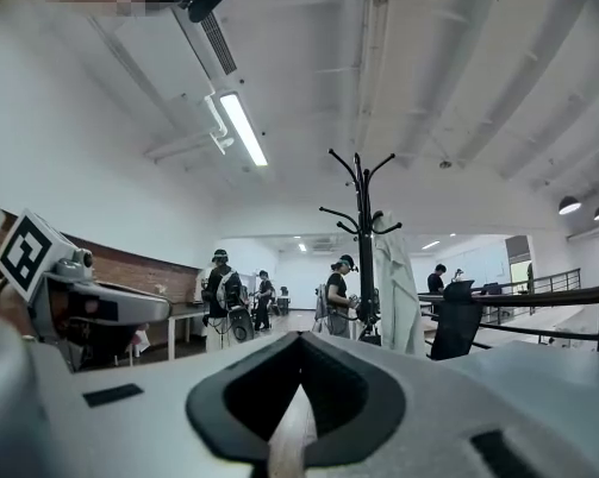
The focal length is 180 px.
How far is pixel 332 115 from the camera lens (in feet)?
7.41

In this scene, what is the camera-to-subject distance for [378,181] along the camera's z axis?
3.47 m

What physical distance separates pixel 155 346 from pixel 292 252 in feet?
12.50

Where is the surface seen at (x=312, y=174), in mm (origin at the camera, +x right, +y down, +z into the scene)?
(267, -1331, 3558)

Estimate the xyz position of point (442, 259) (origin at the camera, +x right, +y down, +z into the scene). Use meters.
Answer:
(4.199, 0.581, 4.426)

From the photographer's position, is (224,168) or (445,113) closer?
(445,113)

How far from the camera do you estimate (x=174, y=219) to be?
2.70 m

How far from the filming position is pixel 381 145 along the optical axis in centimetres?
273.3

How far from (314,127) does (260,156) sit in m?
0.95

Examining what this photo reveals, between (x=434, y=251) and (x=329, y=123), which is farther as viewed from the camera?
(x=434, y=251)

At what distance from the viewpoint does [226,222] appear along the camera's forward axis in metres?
3.76

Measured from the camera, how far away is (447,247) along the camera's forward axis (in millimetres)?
4404

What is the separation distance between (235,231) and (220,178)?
1166mm

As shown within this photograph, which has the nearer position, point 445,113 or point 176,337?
point 445,113

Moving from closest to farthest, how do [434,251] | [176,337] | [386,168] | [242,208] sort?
[176,337]
[386,168]
[242,208]
[434,251]

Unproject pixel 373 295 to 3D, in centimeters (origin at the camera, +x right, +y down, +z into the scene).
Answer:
(26.8, 20.4, 60.5)

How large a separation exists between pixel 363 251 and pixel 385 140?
9.387 feet

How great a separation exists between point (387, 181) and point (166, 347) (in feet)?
16.98

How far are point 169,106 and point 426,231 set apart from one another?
15.409ft

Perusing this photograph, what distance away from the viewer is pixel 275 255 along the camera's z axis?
534.2cm

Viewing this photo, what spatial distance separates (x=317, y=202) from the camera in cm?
352.8

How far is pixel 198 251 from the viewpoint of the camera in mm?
3270

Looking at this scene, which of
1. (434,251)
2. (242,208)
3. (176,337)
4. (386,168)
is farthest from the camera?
(434,251)
